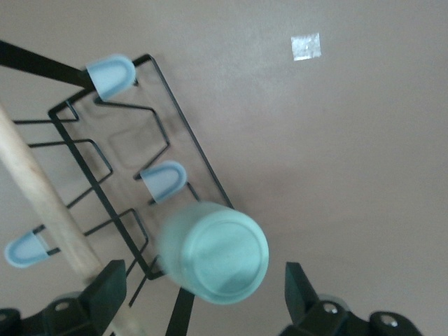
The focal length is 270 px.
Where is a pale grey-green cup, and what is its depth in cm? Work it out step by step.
Pixel: (213, 254)
Opposite edges: (192, 292), (234, 209)
Apparent span = sqrt((234 - 192)^2 + (292 - 209)^2) = 93 px
Actual span ≈ 5.9 cm
Depth = focal length * actual span / apparent span = 270 * 5.9 / 93 = 17.1 cm
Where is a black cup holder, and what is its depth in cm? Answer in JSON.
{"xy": [150, 150], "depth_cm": 30.9}
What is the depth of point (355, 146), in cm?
30.3
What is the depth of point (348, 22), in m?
0.283
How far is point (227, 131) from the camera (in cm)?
30.4
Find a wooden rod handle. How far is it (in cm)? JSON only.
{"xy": [45, 203], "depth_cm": 11.9}
